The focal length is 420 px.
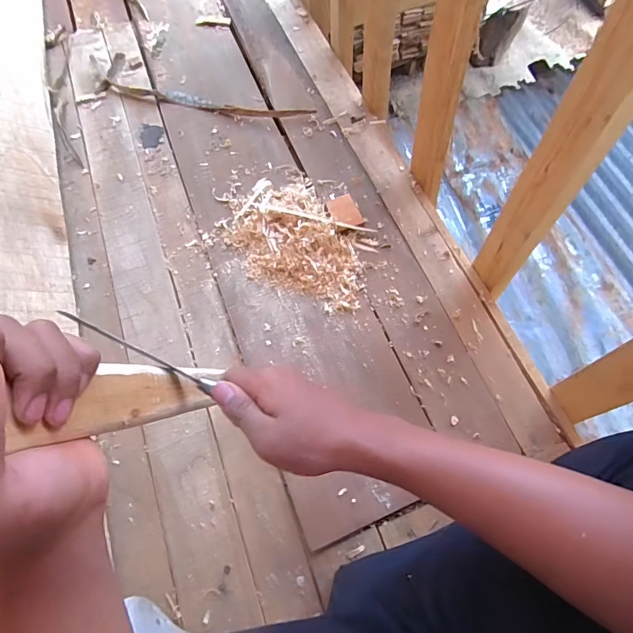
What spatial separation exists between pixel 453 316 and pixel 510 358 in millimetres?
95

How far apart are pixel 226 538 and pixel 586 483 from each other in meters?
0.393

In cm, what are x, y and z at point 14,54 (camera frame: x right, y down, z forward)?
(-58.3, -50.5, 81.8)

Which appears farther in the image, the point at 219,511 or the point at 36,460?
the point at 219,511

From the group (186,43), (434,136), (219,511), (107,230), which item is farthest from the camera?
(186,43)

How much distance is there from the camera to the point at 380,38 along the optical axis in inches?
26.86

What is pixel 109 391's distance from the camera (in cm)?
26.1

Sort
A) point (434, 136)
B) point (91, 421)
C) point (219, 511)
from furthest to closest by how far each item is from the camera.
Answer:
1. point (434, 136)
2. point (219, 511)
3. point (91, 421)

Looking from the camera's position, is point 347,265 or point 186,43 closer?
point 347,265

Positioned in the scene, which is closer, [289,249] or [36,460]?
[36,460]

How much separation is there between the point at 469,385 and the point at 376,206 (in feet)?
1.029

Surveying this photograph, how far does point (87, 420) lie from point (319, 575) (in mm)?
364

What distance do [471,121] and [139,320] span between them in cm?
113.8

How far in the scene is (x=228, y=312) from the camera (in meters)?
0.625

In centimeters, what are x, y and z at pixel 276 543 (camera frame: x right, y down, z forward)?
(-4.8, 26.8, 50.0)

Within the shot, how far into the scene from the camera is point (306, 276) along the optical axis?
62.5cm

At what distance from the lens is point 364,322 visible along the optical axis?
0.605 metres

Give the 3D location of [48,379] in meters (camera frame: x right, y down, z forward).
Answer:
(-0.127, 0.030, 0.200)

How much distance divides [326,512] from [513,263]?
39.4cm

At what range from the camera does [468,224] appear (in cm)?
118.4

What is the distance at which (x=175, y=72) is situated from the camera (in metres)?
0.854

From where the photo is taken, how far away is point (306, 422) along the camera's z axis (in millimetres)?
312

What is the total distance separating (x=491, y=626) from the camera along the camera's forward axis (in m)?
0.373
